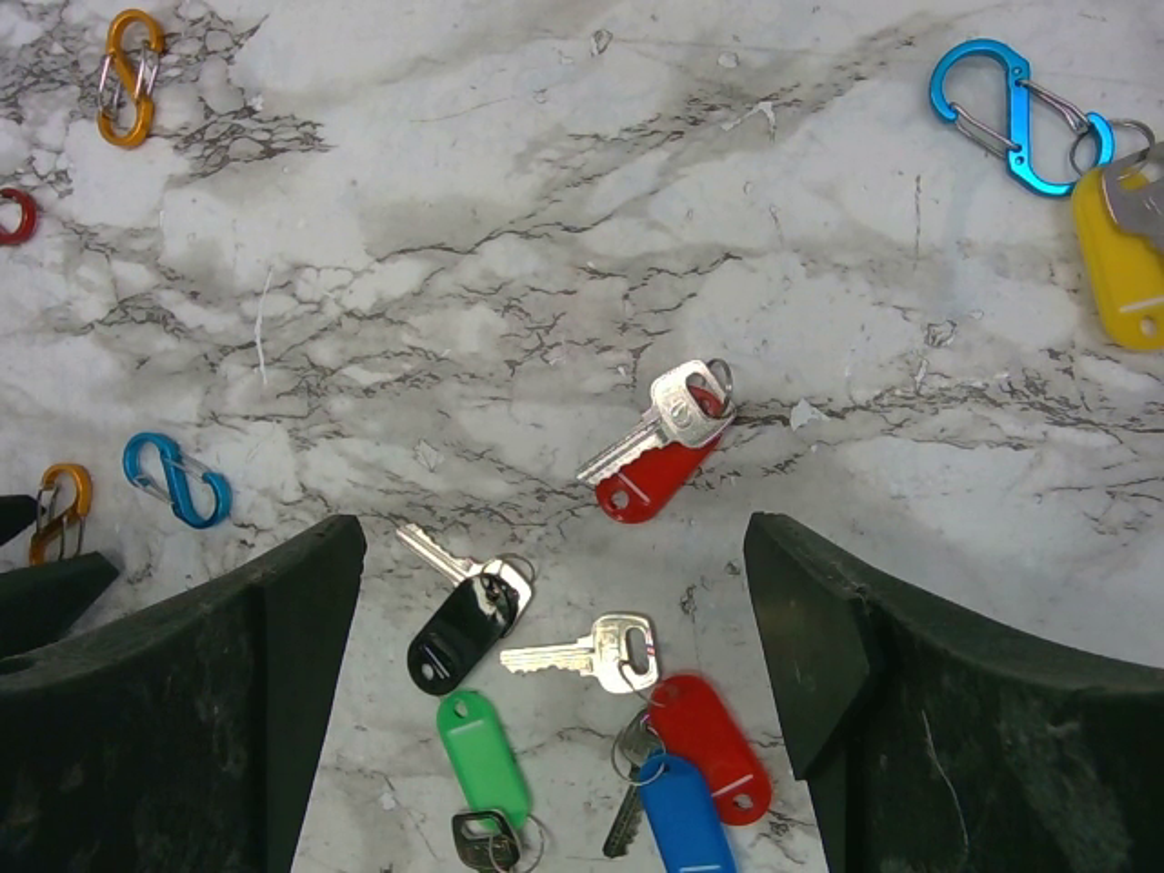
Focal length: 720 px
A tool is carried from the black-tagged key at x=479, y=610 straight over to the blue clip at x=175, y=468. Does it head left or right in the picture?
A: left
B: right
A
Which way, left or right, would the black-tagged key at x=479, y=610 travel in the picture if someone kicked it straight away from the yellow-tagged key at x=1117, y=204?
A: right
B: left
B
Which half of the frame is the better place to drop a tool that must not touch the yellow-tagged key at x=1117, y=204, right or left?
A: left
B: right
A
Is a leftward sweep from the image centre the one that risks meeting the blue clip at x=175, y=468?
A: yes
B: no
A
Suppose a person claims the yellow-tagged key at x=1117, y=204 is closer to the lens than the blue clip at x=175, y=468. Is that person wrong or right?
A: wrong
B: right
B
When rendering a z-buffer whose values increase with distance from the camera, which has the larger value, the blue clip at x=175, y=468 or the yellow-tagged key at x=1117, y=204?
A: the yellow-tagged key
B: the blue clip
B
